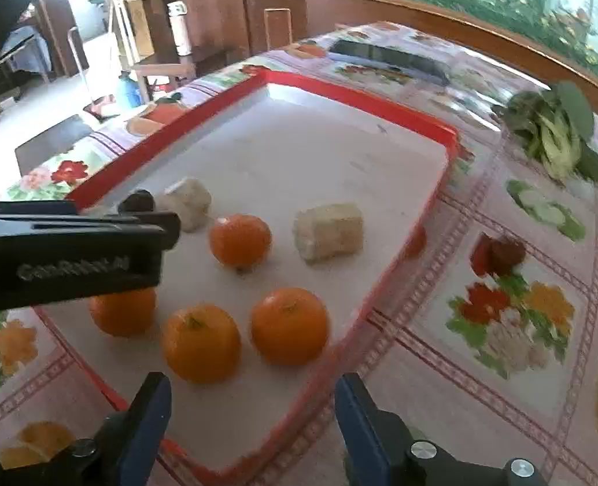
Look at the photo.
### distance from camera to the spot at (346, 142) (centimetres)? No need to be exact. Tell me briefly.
The spot at (346, 142) lies at roughly 29cm from the camera.

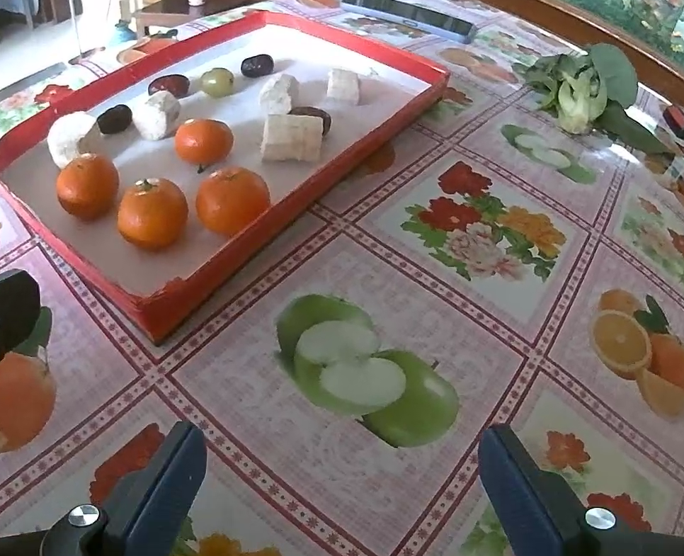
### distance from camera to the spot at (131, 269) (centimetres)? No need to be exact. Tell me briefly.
The spot at (131, 269) lies at roughly 19cm from the camera.

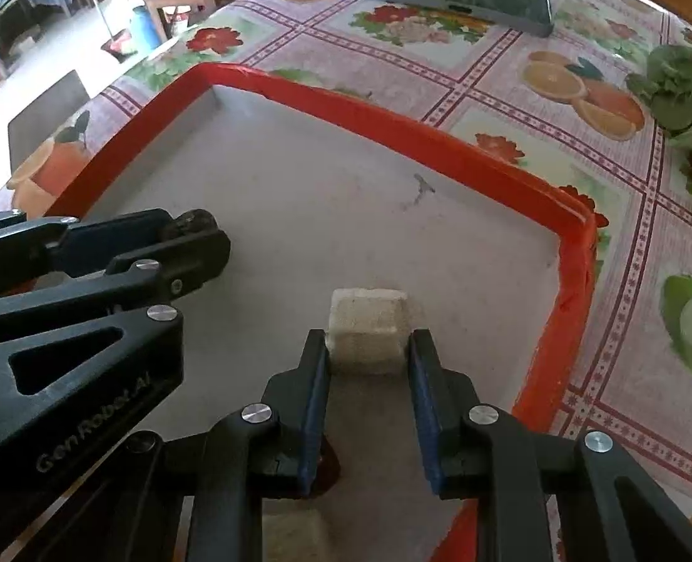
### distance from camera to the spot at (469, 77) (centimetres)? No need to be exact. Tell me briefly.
The spot at (469, 77) lies at roughly 19cm from the camera.

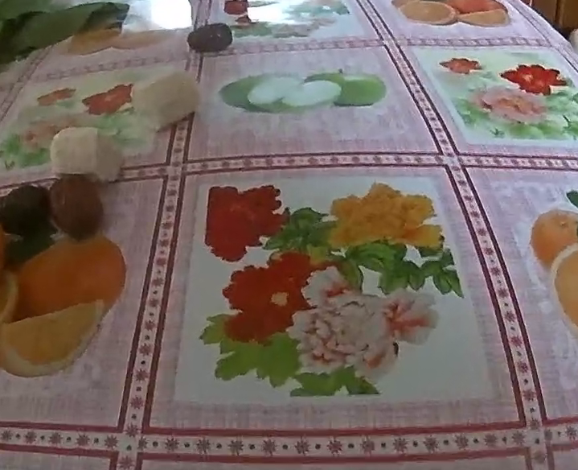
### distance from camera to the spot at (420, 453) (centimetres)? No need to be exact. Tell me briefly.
The spot at (420, 453) lies at roughly 13cm from the camera.

